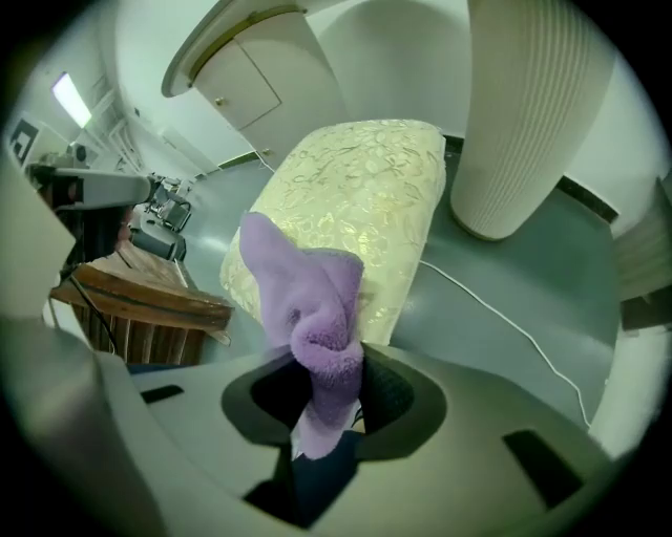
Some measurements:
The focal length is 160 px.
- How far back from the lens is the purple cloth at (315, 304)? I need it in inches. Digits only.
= 3.5
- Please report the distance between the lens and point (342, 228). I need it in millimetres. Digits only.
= 136
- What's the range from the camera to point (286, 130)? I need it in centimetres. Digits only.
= 37.0
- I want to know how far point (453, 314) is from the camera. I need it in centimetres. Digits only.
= 40.9
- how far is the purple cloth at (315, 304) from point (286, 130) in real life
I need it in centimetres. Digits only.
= 52.8
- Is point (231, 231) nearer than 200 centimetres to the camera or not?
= yep
